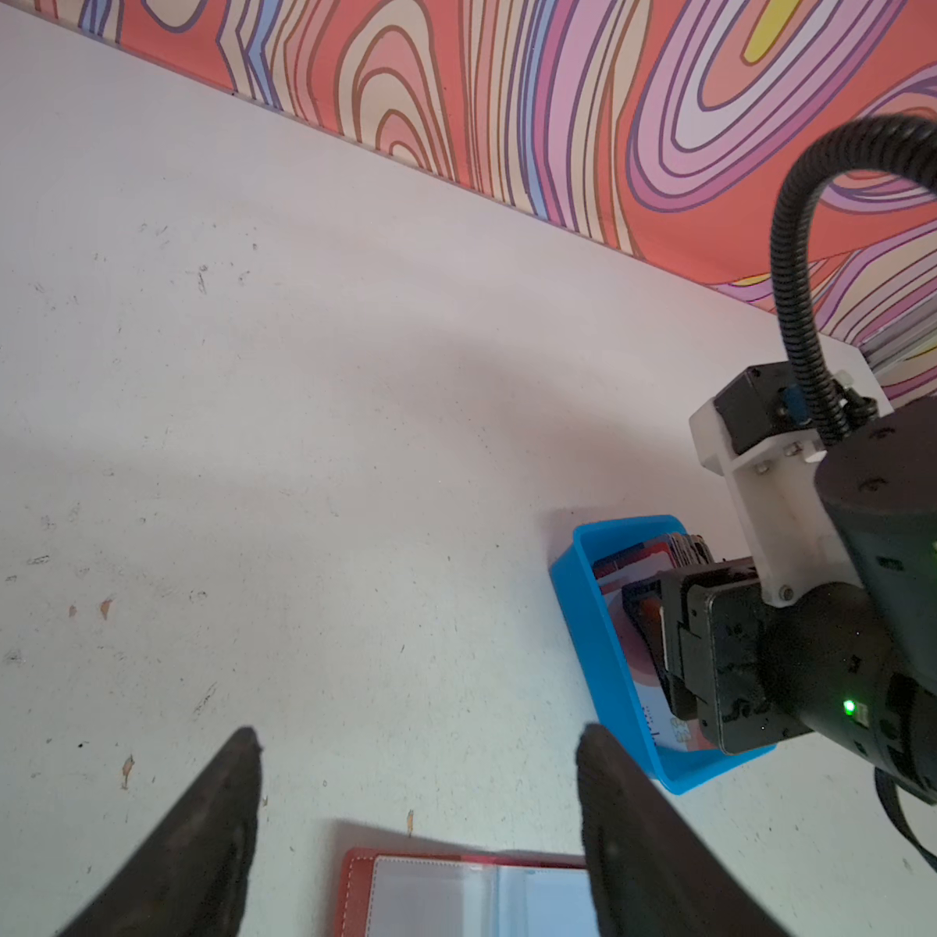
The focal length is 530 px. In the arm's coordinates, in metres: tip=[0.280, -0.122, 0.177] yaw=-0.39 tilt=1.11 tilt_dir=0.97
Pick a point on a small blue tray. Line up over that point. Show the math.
Small blue tray: at (678, 769)
Where the gripper would land: (259, 810)
Offset right in the picture: about 0.203 m
Offset up in the picture: about 0.017 m
Picture right, in the arm's axes = (cos(yaw), sin(yaw)) = (cos(-0.39), sin(-0.39)) = (0.925, -0.380)
Picture up, in the arm's axes = (-sin(yaw), cos(yaw)) = (0.380, 0.925)
Move = offset right * picture right + offset up * picture up = 0.203 * (0.925, -0.380) + 0.017 * (0.380, 0.925) = (0.194, -0.061) m
Target = tip + move = (0.280, -0.122) + (0.194, -0.061) = (0.474, -0.183) m
Distance to move = sqrt(0.194^2 + (-0.061)^2) = 0.203 m
Lined up already (within 0.02 m)? 0.203 >= 0.02, so no
